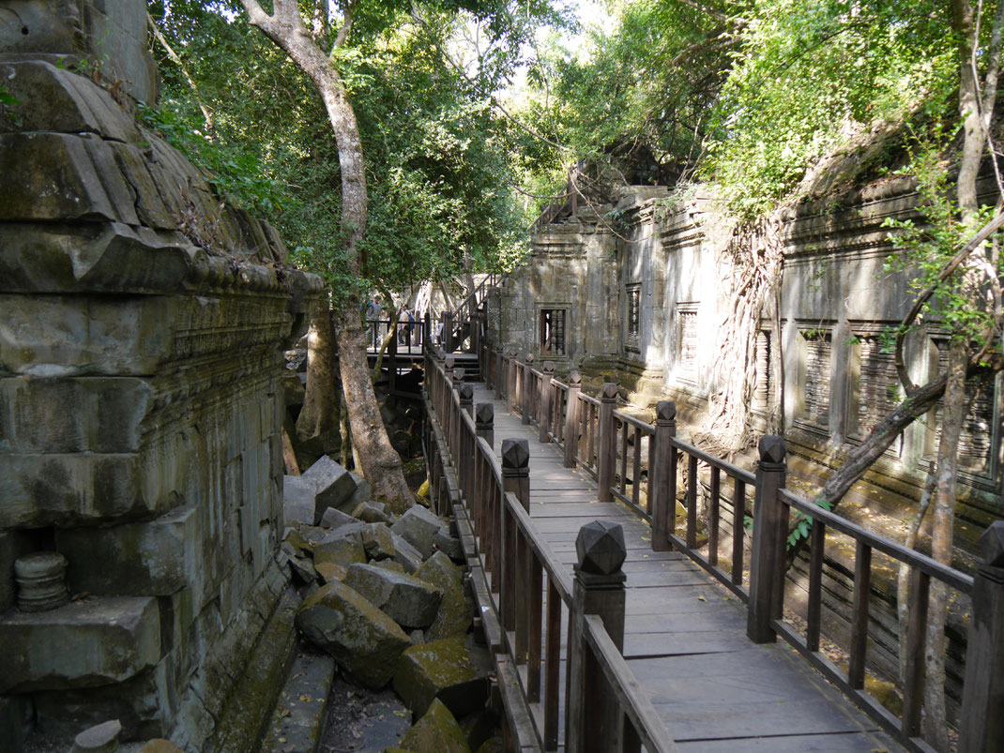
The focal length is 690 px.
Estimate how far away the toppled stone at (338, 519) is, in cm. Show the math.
Edge pixels: (325, 510), (357, 522)
Actual size: about 37.3 cm
Size in the image = sqrt((357 - 325)^2 + (522 - 510)^2) = 34 px
Distance = focal length * actual size / size in the image = 690 * 37.3 / 34 = 757.0 cm
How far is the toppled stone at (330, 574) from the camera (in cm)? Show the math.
Edge pixels: (315, 571), (347, 568)
Actual size: about 25.4 cm
Size in the image = sqrt((347 - 315)^2 + (571 - 568)^2) = 32 px
Distance = focal length * actual size / size in the image = 690 * 25.4 / 32 = 547.7 cm
